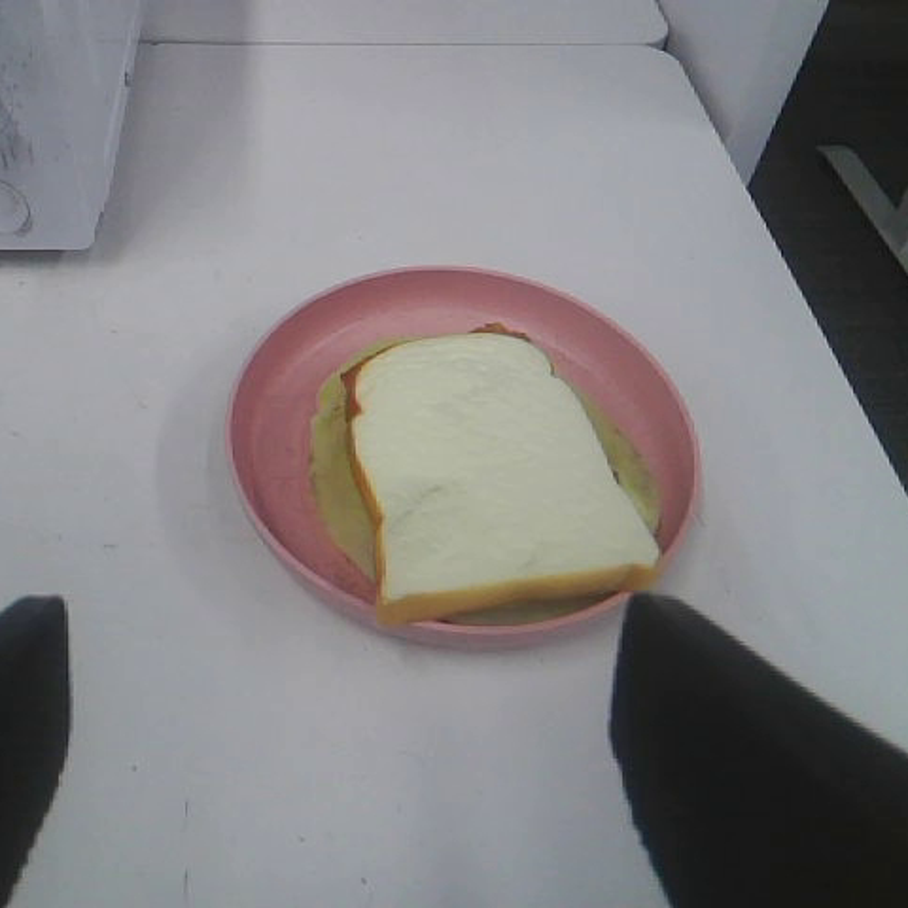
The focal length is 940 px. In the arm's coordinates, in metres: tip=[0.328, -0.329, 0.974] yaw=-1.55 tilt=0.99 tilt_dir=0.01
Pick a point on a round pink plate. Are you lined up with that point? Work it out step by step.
Round pink plate: pixel (280, 379)
Spot straight below the gripper: below the image
Gap right in the image ≈ -0.019 m
Gap up in the image ≈ 0.240 m
Image right, in the arm's axes = (cos(yaw), sin(yaw)) = (cos(-1.55), sin(-1.55)) = (0.021, -1.000)
Image up, in the arm's axes = (-sin(yaw), cos(yaw)) = (1.000, 0.021)
Move = gap right * image right + gap up * image up = -0.019 * (0.021, -1.000) + 0.240 * (1.000, 0.021) = (0.240, 0.024) m
New position = tip + move = (0.328, -0.329) + (0.240, 0.024) = (0.568, -0.305) m
Length of the move = sqrt(0.240^2 + 0.024^2) = 0.241 m
Lined up (within 0.02 m)? 0.241 >= 0.02, so no
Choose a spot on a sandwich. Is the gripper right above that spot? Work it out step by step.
Sandwich: pixel (498, 471)
Spot straight below the gripper: below the image
Gap right in the image ≈ 0.071 m
Gap up in the image ≈ 0.159 m
Image right, in the arm's axes = (cos(yaw), sin(yaw)) = (cos(-1.55), sin(-1.55)) = (0.021, -1.000)
Image up, in the arm's axes = (-sin(yaw), cos(yaw)) = (1.000, 0.021)
Move = gap right * image right + gap up * image up = 0.071 * (0.021, -1.000) + 0.159 * (1.000, 0.021) = (0.160, -0.068) m
New position = tip + move = (0.328, -0.329) + (0.160, -0.068) = (0.488, -0.397) m
Length of the move = sqrt(0.160^2 + (-0.068)^2) = 0.174 m
Lined up (within 0.02 m)? 0.174 >= 0.02, so no
